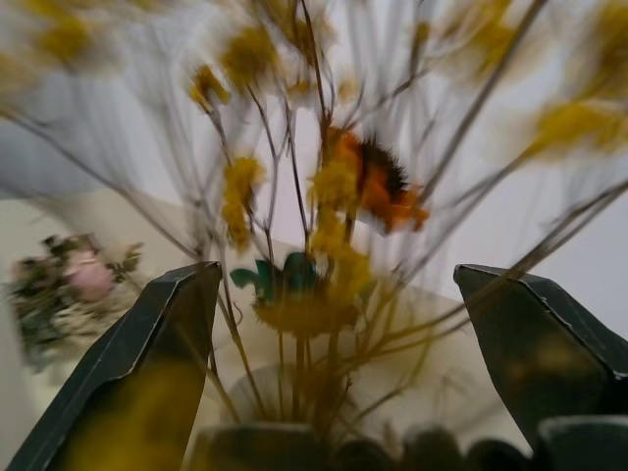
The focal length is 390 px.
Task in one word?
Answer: Flower-handling
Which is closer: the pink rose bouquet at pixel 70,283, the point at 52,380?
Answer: The point at 52,380
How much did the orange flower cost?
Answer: Can't tell from the photo.
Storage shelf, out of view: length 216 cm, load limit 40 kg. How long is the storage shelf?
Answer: 216 cm
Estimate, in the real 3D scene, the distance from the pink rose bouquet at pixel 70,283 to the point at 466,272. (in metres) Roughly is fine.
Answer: 0.39 metres
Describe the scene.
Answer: Thin stems with small yellow blooms fill the view, with an orange, dark-centred flower among them. Two dark gripper jaws reach in from the left and right. A pale wall is behind, and a blurry bunch of flowers with a pink bloom sits at the left.
